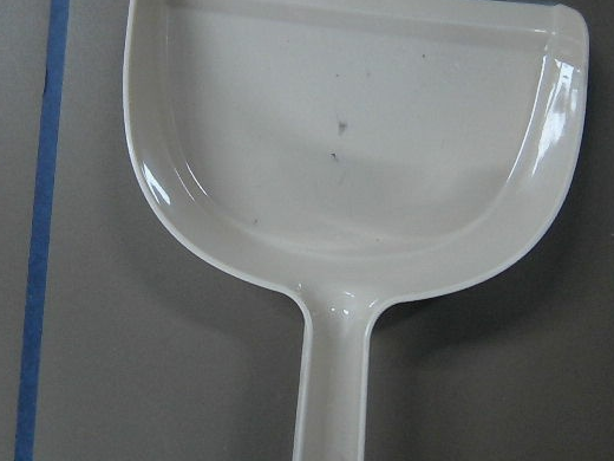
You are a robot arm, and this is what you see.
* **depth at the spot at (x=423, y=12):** 29.9 cm
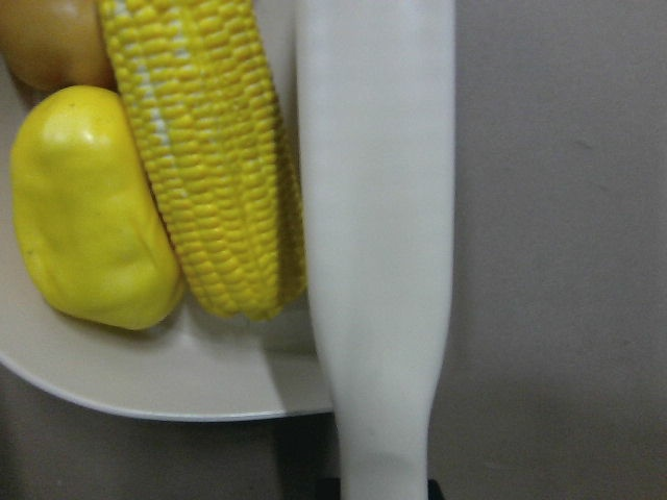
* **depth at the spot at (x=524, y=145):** 21.1 cm
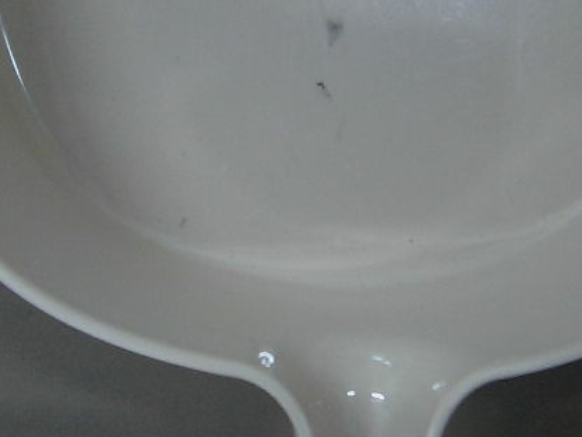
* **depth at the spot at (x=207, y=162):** 19.4 cm
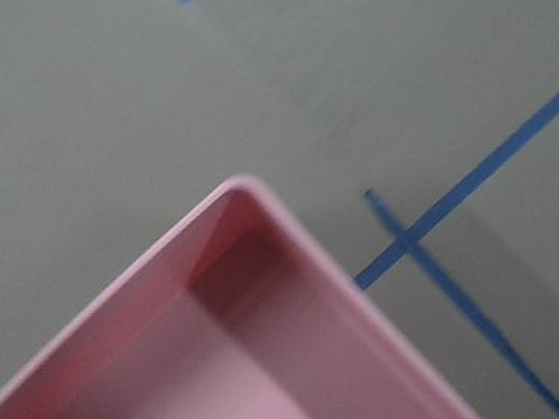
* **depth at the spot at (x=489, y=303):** 41.7 cm
